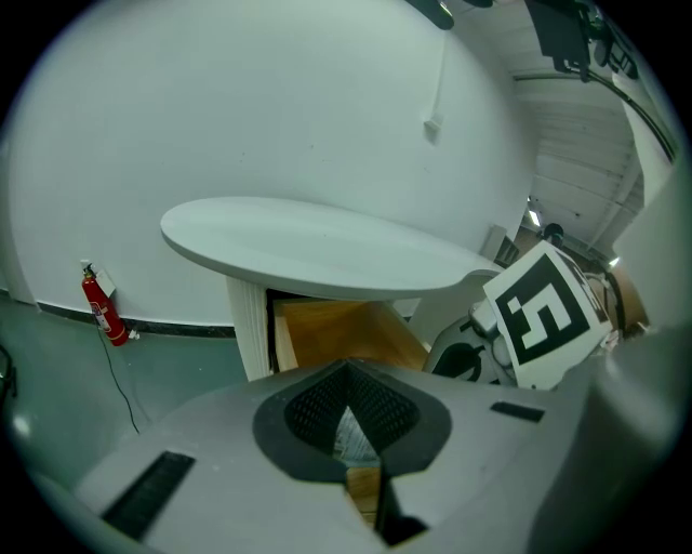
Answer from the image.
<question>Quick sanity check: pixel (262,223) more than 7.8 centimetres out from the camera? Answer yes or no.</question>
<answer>Yes</answer>
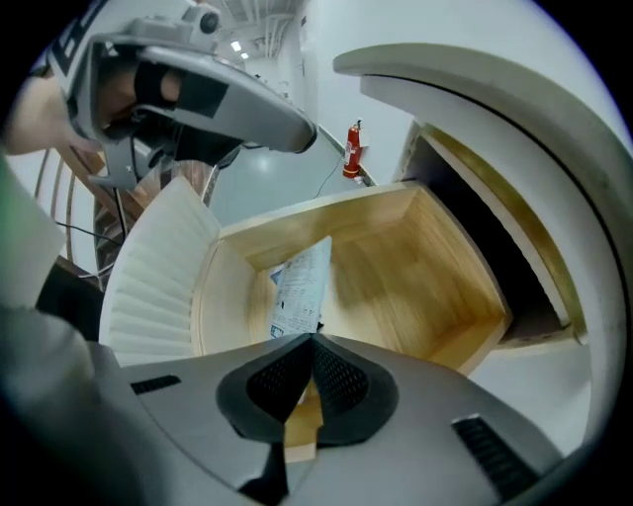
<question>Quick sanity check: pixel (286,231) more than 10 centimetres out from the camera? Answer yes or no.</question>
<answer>Yes</answer>
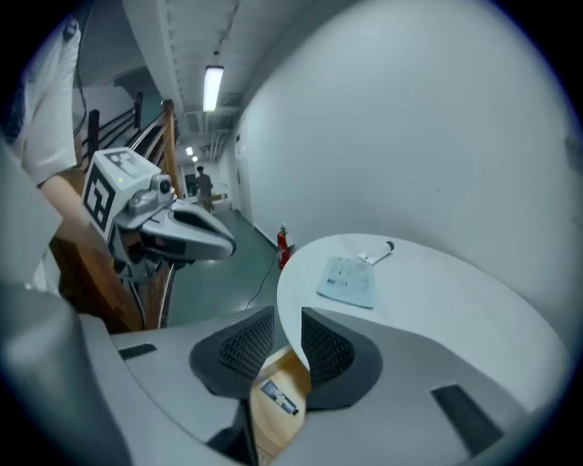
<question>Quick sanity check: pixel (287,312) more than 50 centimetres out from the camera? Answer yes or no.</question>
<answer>No</answer>
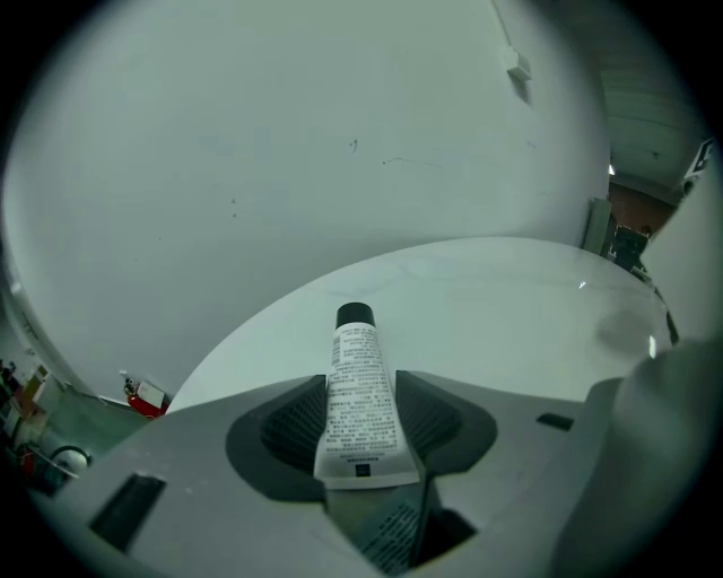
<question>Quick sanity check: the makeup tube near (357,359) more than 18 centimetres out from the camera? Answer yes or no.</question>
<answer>No</answer>
